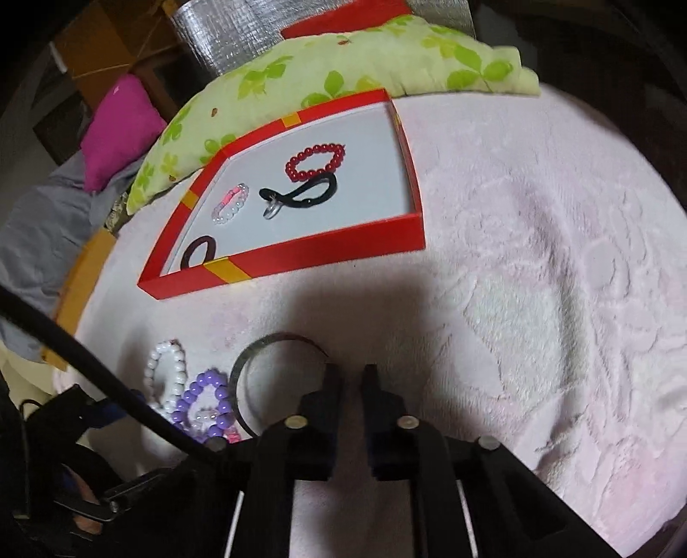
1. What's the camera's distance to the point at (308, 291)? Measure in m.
Roughly 0.166m
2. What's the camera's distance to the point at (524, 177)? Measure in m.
Roughly 0.164m
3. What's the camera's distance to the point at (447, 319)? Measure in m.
Roughly 0.130m
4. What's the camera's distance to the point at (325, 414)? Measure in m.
Roughly 0.086m
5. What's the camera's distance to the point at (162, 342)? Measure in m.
Roughly 0.192m
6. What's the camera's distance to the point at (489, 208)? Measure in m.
Roughly 0.159m
